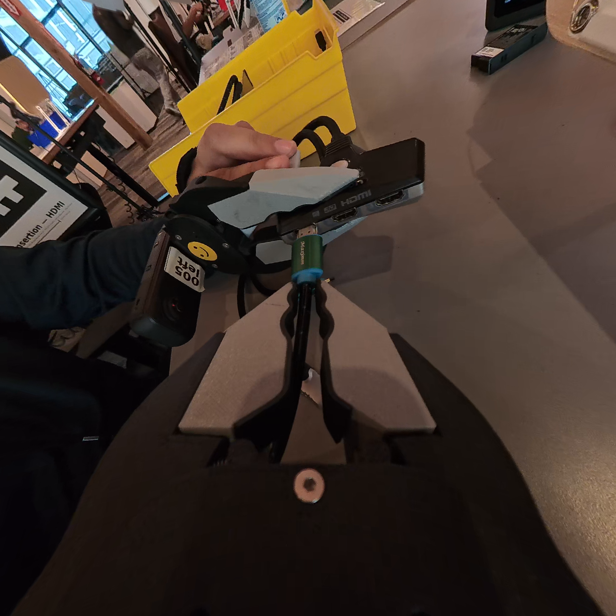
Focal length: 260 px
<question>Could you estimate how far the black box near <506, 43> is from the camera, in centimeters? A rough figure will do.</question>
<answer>28 cm</answer>
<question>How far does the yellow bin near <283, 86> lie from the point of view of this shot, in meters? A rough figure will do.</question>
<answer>0.29 m</answer>
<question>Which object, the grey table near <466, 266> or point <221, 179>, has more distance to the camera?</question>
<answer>The grey table near <466, 266></answer>
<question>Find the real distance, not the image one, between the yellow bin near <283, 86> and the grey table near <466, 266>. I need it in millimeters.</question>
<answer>284 mm</answer>
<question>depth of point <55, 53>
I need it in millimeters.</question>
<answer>3328 mm</answer>
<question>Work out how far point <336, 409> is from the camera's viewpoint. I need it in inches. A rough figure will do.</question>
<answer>3 in</answer>
